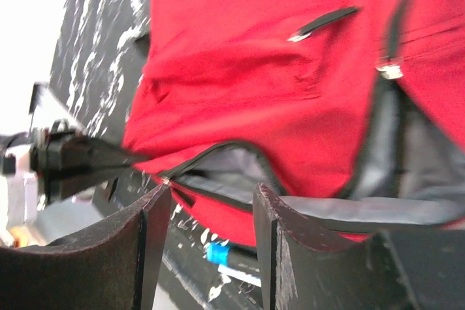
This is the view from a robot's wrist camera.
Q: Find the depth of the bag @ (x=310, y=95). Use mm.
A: 243 millimeters.
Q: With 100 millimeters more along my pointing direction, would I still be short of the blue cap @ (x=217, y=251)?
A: No.
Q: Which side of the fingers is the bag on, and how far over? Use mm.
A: 83 millimeters right.
